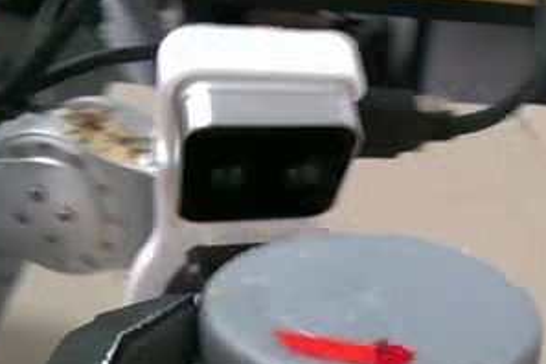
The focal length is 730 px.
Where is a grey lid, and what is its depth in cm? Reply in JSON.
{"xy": [418, 295], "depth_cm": 10.5}
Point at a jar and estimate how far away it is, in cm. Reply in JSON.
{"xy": [374, 359], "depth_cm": 9.1}
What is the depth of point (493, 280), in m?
0.112
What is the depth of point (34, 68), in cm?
21.0
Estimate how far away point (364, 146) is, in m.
0.192
